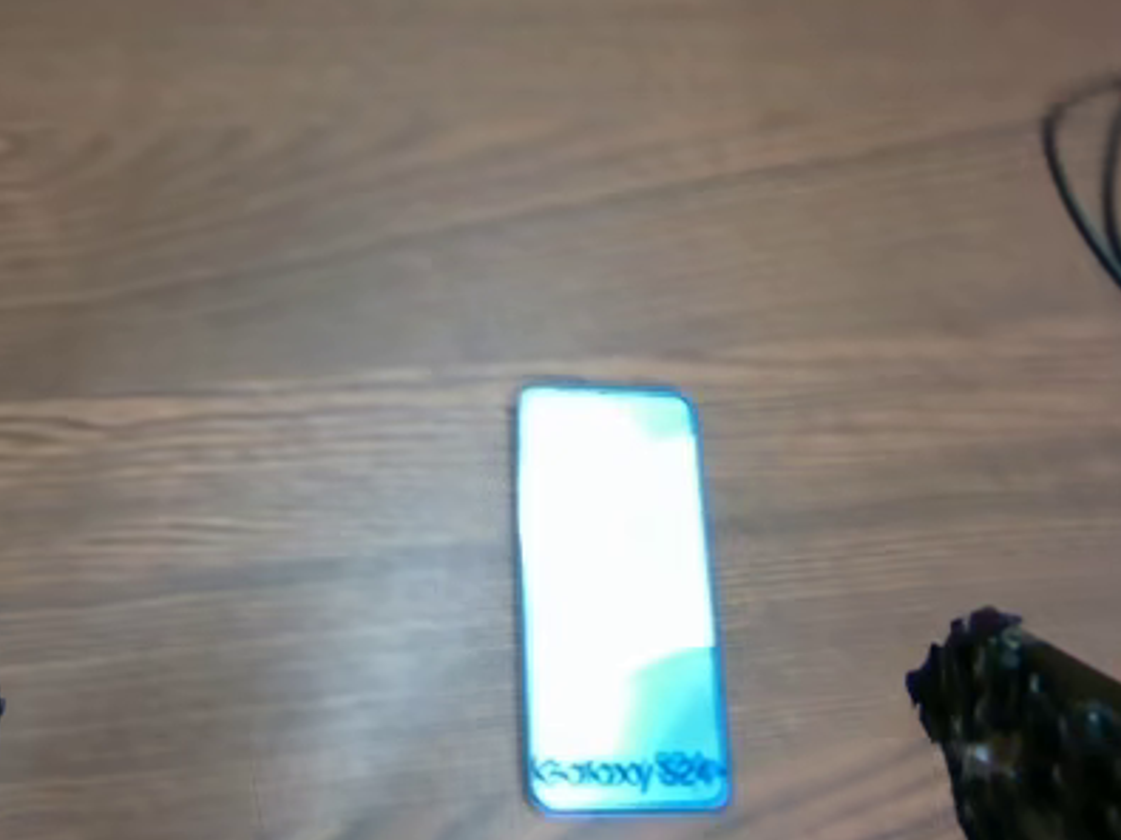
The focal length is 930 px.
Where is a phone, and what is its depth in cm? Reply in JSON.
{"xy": [631, 753], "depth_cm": 33.6}
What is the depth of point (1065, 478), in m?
0.406
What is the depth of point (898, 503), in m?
0.390
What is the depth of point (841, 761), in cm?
34.8
